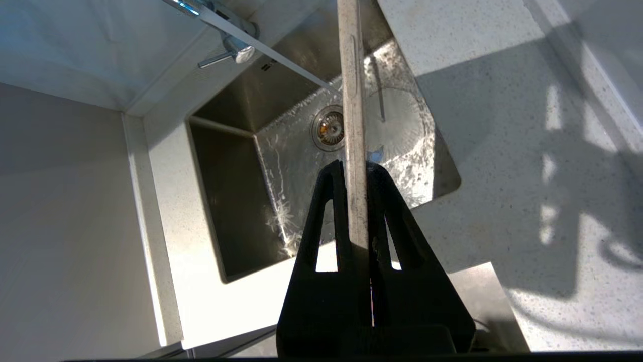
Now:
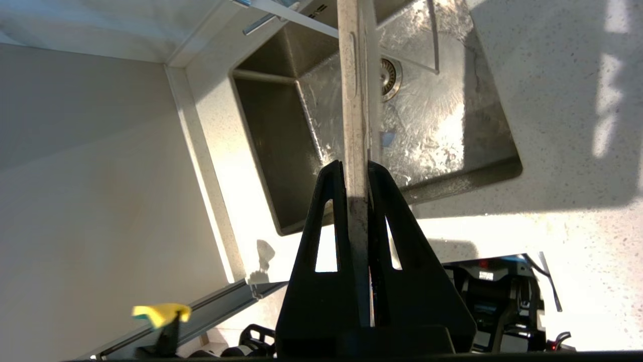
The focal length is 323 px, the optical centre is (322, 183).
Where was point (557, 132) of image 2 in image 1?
[485, 142]
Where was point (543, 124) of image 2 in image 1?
[472, 136]
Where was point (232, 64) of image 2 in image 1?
[189, 109]
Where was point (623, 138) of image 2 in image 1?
[540, 140]
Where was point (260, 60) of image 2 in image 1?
[219, 109]
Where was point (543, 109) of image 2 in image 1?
[471, 123]
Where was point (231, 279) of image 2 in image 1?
[164, 342]
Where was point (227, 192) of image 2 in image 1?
[172, 242]
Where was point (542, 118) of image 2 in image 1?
[471, 130]
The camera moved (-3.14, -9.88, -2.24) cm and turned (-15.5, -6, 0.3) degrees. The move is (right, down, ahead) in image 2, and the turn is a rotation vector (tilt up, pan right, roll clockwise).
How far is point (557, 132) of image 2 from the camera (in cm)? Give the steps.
Match in image 1: (485, 142)
Lens distortion: small
With the camera's turn undone = (485, 142) rotated by (15.5, 6, -0.3) degrees = (545, 40)
Disparity in y = 40 - 132 = -92 px
Pixels from centre = 40 - 183 = -143 px
Depth = (focal length × move down - pixels from centre × move ahead) / disparity = (323 × (-9.88) - (-143) × (-2.24)) / (-92) = (-3191.24 - 320.32) / (-92) = -3511.56 / (-92) = 38.2 cm
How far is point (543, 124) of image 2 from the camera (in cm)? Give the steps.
Match in image 1: (472, 136)
Lens distortion: small
With the camera's turn undone = (472, 136) rotated by (15.5, 6, -0.3) degrees = (530, 34)
Disparity in y = 34 - 124 = -90 px
Pixels from centre = 34 - 183 = -149 px
Depth = (focal length × move down - pixels from centre × move ahead) / disparity = (323 × (-9.88) - (-149) × (-2.24)) / (-90) = (-3191.24 - 333.76) / (-90) = -3525 / (-90) = 39.2 cm
